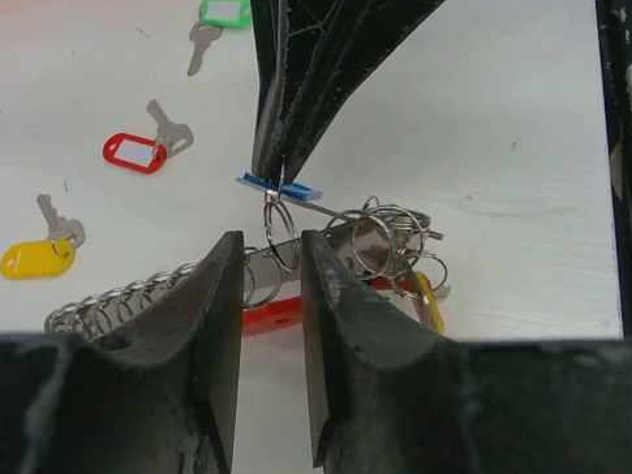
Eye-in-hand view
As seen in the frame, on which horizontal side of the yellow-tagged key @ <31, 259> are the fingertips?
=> Right.
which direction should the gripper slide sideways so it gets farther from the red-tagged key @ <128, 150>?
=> Right.
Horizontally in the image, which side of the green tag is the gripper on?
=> Right.
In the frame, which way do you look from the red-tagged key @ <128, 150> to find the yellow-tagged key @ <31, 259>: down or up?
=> Down.
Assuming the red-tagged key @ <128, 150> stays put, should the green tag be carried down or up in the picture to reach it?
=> Down.
